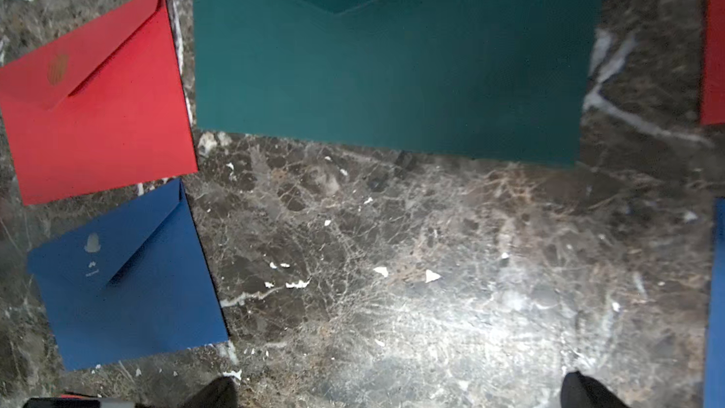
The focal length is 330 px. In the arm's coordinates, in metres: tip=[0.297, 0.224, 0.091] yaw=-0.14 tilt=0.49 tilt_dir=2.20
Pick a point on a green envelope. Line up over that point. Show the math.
Green envelope: pixel (396, 21)
Where the gripper would land: (456, 288)
Error right in the image ≈ -0.031 m
Error up in the image ≈ 0.123 m
Image right, in the arm's axes = (cos(yaw), sin(yaw)) = (cos(-0.14), sin(-0.14)) = (0.990, -0.140)
Image up, in the arm's axes = (-sin(yaw), cos(yaw)) = (0.140, 0.990)
Move = error right × image right + error up × image up = -0.031 × (0.990, -0.140) + 0.123 × (0.140, 0.990) = (-0.013, 0.126) m
Target = tip + move = (0.297, 0.224) + (-0.013, 0.126) = (0.284, 0.350) m
Distance to move = √((-0.013)² + 0.126²) = 0.127 m
Lined up before moving (within 0.02 m)? 0.127 ≥ 0.02, so no
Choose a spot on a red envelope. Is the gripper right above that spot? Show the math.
Red envelope: pixel (91, 97)
Where the gripper would land: (456, 288)
Error right in the image ≈ -0.275 m
Error up in the image ≈ 0.102 m
Image right, in the arm's axes = (cos(yaw), sin(yaw)) = (cos(-0.14), sin(-0.14)) = (0.990, -0.140)
Image up, in the arm's axes = (-sin(yaw), cos(yaw)) = (0.140, 0.990)
Move = error right × image right + error up × image up = -0.275 × (0.990, -0.140) + 0.102 × (0.140, 0.990) = (-0.258, 0.139) m
Target = tip + move = (0.297, 0.224) + (-0.258, 0.139) = (0.039, 0.363) m
Distance to move = √((-0.258)² + 0.139²) = 0.293 m
Lined up (within 0.02 m)? 0.293 ≥ 0.02, so no
